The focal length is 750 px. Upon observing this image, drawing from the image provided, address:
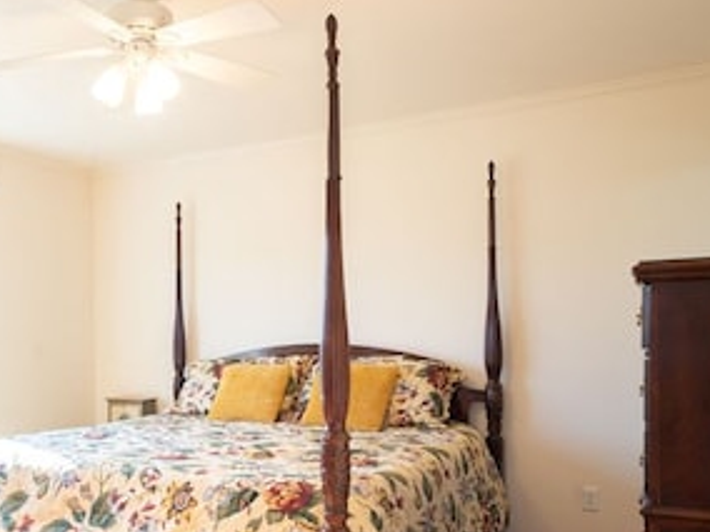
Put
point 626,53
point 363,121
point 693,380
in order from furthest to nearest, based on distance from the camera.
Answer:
1. point 363,121
2. point 626,53
3. point 693,380

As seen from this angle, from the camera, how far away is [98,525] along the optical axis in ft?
7.48

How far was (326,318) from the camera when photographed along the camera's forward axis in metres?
2.21

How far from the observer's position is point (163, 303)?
4890 millimetres

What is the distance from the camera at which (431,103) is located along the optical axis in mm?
4130

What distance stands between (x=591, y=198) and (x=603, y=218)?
0.37 feet

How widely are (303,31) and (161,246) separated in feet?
7.47

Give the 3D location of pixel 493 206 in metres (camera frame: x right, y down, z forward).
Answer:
(0.65, -0.28, 4.09)

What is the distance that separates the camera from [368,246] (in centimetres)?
438

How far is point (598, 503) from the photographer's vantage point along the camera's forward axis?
152 inches

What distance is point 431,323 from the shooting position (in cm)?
423

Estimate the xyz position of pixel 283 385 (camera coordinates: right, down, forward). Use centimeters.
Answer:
(-39, 64, 399)

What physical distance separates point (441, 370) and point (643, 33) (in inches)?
65.6

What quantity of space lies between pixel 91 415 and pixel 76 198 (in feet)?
4.93

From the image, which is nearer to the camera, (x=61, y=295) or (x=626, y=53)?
(x=626, y=53)

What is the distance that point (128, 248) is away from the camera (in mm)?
5011

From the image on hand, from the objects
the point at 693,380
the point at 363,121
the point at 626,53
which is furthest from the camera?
the point at 363,121

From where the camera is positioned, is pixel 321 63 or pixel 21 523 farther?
pixel 321 63

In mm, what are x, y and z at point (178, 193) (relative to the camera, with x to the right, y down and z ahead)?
(-1166, -478, 4904)

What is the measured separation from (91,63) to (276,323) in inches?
76.8

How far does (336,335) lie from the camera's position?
2.18 meters

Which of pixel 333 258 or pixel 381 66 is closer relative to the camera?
pixel 333 258

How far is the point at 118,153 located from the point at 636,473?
339cm
